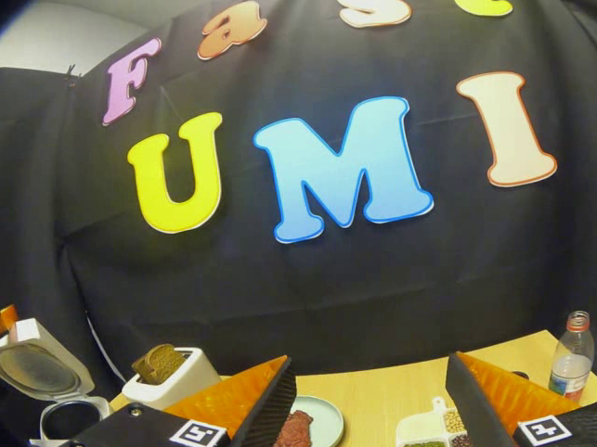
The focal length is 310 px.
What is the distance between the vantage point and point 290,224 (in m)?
0.651

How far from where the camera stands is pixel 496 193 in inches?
20.38

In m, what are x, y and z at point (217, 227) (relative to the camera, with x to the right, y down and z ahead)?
(-0.195, 0.010, 0.698)

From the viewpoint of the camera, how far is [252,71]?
66.8cm

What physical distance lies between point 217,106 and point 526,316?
950mm

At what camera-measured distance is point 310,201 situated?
25.15 inches

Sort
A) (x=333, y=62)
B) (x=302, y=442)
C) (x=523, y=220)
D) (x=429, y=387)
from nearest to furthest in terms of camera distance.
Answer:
(x=302, y=442)
(x=429, y=387)
(x=523, y=220)
(x=333, y=62)

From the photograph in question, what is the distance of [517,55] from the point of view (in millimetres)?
474

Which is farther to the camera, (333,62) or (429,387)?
(333,62)

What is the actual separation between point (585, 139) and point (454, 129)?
1.098 ft

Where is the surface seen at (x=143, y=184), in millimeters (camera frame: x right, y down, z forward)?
(-437, -123, 743)

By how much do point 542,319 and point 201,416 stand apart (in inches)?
29.14

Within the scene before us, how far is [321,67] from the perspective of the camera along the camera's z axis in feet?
2.033

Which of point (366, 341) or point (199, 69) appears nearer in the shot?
point (366, 341)

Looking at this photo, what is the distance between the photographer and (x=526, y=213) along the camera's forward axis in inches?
19.54

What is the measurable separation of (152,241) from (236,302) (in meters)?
0.301

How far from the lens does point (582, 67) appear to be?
1.254ft

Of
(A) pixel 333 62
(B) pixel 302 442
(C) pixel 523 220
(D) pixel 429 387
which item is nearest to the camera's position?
(B) pixel 302 442

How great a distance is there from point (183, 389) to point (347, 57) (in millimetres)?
872

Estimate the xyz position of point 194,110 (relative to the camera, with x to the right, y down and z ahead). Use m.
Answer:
(-0.292, -0.333, 0.712)

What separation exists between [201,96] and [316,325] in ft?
2.335

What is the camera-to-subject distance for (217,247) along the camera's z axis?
70.0cm

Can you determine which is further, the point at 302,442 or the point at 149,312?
the point at 149,312
